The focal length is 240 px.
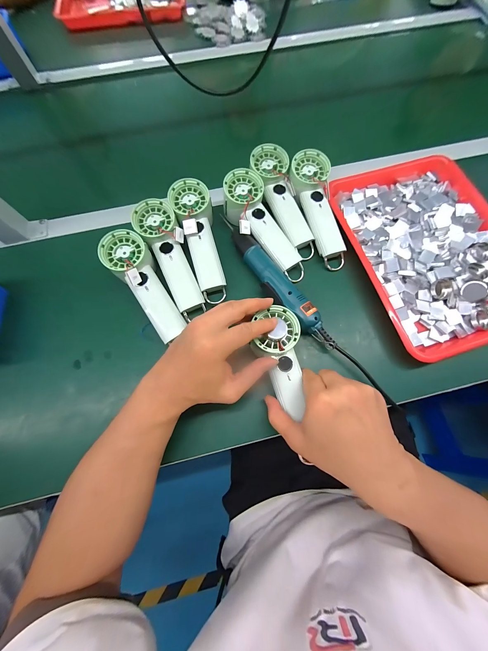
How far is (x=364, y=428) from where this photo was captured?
0.723 ft

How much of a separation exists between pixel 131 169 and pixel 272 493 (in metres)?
1.309

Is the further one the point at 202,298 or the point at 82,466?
the point at 202,298

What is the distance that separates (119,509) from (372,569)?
0.870 feet

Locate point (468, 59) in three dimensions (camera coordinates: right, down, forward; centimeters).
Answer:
(101.1, -119.7, 106.5)

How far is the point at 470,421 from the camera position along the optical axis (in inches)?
39.96

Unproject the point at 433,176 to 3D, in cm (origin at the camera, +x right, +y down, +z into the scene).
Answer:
(34.5, -27.1, 43.0)

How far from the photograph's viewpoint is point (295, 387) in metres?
0.293

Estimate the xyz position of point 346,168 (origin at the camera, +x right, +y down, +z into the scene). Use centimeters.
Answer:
(39.7, -60.9, 91.8)

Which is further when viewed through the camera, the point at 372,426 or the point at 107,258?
the point at 107,258

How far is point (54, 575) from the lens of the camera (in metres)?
0.228

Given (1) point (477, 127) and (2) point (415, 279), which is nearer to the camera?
(2) point (415, 279)

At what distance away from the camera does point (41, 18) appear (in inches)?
26.39

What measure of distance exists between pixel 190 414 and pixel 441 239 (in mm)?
482

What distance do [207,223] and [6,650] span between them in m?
0.489

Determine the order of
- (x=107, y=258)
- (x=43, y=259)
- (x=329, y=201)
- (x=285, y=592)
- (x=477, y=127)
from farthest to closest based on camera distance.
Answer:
(x=477, y=127), (x=43, y=259), (x=329, y=201), (x=107, y=258), (x=285, y=592)

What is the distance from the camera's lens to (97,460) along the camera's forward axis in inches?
10.23

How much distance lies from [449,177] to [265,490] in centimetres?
65.5

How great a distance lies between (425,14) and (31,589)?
4.746 ft

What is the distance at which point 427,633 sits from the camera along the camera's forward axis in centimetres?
18.4

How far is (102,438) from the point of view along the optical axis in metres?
0.268

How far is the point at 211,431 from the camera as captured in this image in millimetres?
325

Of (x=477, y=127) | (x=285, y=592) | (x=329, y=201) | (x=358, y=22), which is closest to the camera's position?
(x=285, y=592)
